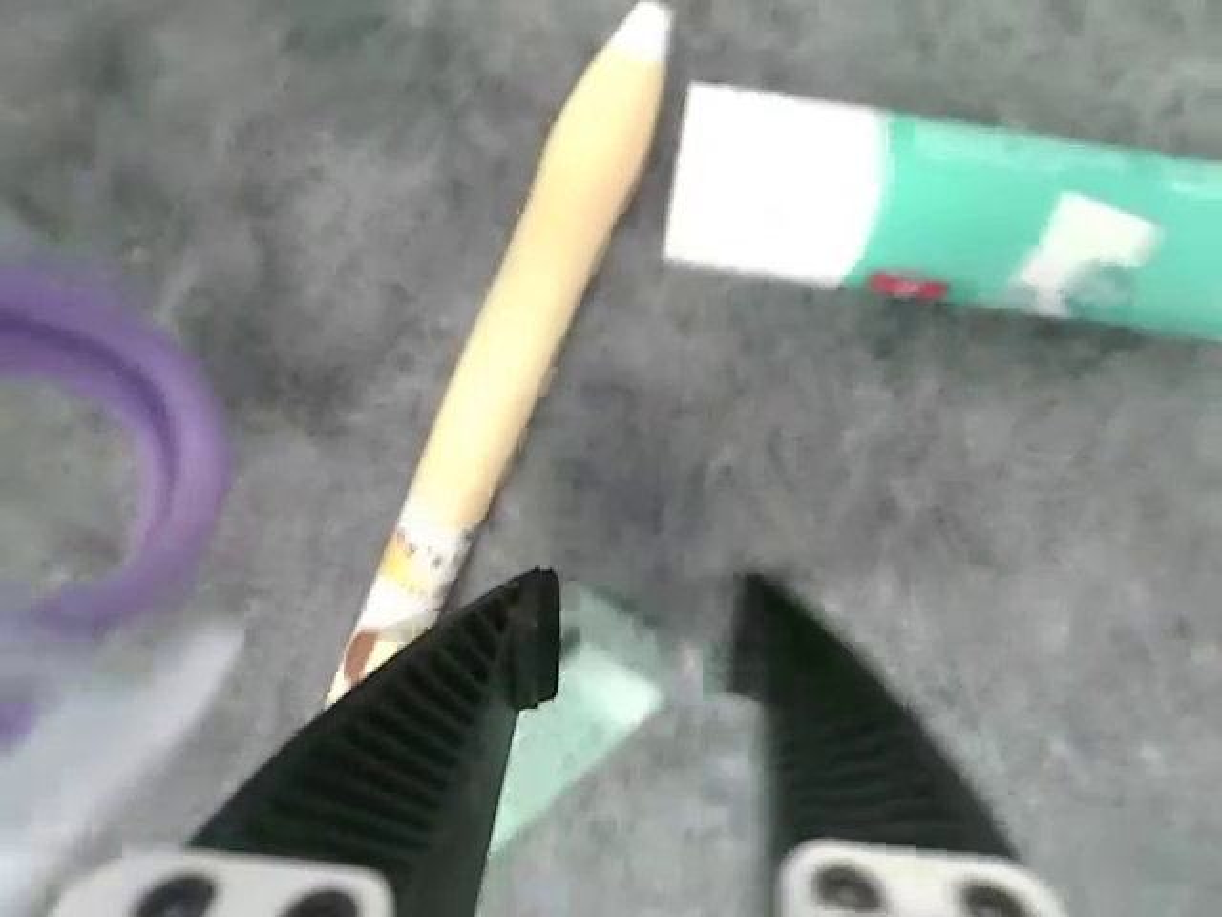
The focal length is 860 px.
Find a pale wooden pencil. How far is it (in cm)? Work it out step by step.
Pixel: (518, 325)
Opposite edges: (466, 341), (548, 374)
Size in the image = √((548 - 466)² + (374 - 341)²) = 88 px
Actual size ≈ 1.2 cm
Depth = focal length × actual size / size in the image = 860 × 1.2 / 88 = 11.7 cm
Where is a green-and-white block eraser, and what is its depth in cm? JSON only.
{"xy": [571, 732], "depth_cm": 14.5}
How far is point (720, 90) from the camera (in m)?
0.104
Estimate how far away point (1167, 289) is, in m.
0.101
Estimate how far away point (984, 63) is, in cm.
10.9
